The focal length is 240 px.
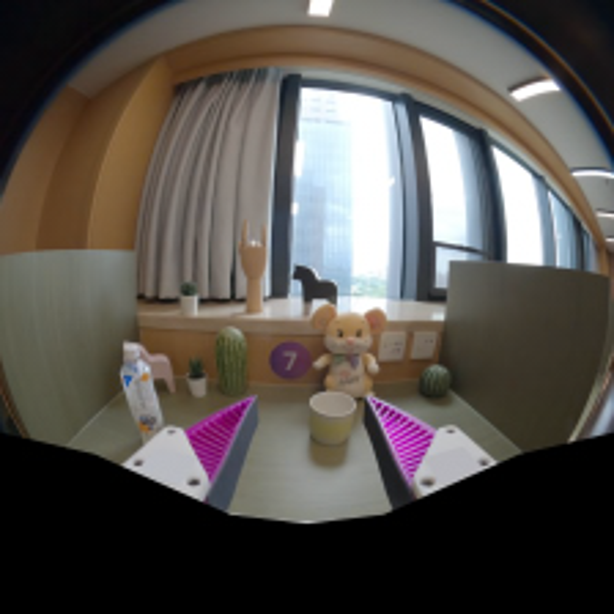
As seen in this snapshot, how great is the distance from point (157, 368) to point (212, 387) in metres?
0.173

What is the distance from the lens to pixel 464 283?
0.584 meters

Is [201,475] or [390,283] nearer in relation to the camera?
[201,475]

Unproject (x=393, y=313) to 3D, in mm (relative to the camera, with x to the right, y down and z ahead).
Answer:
(296, 27, 794)

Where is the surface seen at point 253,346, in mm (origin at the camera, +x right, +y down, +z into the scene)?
(-153, 115, 662)

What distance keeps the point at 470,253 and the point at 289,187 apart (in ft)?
3.808

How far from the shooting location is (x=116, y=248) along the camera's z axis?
2.452 ft

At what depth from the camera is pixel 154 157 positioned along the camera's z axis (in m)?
0.830

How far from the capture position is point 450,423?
1.500 ft

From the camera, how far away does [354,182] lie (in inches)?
47.96

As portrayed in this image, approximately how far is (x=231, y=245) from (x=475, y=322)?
0.887 m

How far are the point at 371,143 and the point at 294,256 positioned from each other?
0.865 m

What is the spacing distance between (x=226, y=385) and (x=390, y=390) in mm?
470

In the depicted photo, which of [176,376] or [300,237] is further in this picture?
[300,237]

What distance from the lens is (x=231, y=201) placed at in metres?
0.873

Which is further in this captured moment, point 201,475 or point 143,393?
point 143,393

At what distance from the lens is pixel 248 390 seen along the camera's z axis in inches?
25.20

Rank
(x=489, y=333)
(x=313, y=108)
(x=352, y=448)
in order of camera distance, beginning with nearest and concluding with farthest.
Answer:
(x=352, y=448) < (x=489, y=333) < (x=313, y=108)

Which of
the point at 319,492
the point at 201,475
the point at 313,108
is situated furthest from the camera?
the point at 313,108

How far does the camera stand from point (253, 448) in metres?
0.409

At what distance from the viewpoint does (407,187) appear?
1210mm

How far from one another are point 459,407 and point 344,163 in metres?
1.304

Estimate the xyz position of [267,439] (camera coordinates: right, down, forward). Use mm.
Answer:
(-84, 278, 439)
